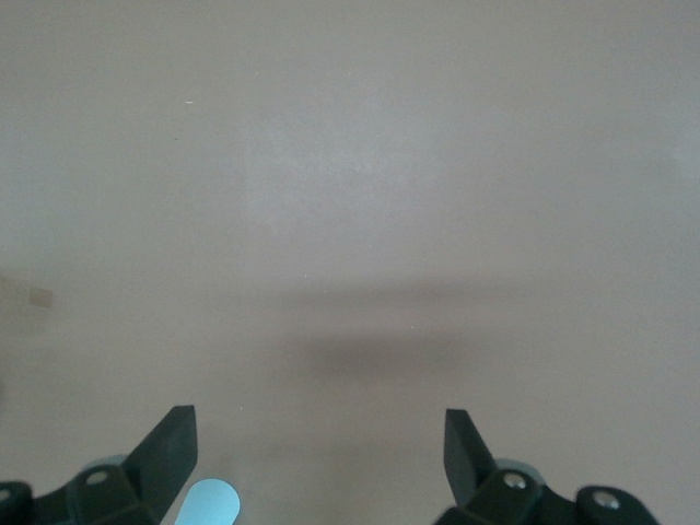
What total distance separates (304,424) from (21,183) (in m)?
0.485

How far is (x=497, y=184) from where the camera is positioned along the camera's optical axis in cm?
53.5

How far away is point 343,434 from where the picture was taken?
0.572 meters

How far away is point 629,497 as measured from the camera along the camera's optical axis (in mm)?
97

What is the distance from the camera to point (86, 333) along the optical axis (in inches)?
22.07

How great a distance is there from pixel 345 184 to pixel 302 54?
0.549 feet

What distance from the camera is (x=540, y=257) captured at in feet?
1.787

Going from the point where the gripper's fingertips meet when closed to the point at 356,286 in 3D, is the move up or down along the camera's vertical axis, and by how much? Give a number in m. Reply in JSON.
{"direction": "up", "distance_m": 0.031}

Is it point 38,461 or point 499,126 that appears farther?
point 38,461

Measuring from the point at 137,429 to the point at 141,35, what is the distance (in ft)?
1.684

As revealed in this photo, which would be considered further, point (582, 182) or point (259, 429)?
point (259, 429)

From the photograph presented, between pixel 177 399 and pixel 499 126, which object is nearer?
pixel 499 126

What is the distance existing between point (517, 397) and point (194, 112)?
56.1 centimetres

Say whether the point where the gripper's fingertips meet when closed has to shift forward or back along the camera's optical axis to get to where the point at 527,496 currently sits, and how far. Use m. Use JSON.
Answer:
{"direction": "back", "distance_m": 0.065}

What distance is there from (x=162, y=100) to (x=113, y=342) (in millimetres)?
324

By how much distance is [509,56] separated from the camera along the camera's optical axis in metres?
0.517

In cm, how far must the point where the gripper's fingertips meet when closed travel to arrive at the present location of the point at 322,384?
41.5

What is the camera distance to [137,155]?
53.5 centimetres

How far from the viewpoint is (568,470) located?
575 millimetres

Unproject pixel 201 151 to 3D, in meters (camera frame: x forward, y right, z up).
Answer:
(0.533, -0.191, 0.143)

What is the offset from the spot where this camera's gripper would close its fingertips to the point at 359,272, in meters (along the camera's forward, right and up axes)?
(0.385, 0.019, 0.049)

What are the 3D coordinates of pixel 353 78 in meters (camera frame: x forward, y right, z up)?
(0.522, 0.001, 0.230)

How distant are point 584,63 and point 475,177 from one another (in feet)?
0.628

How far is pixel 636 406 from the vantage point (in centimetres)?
56.4

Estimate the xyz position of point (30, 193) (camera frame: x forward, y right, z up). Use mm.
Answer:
(540, -416, 92)
